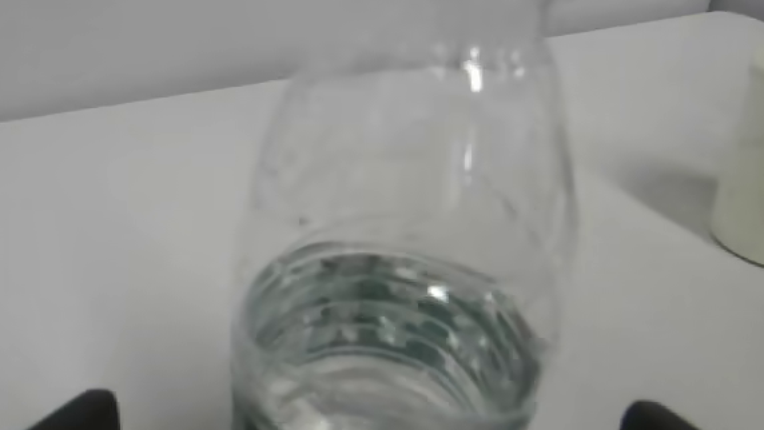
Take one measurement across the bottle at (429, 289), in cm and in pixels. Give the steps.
Actual span ≈ 13.5 cm
Edges: (238, 259), (559, 311)
Span in the image = sqrt((559 - 238)^2 + (311 - 259)^2) = 325 px
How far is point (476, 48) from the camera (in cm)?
55.8
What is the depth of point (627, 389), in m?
0.240
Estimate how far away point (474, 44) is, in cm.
56.6
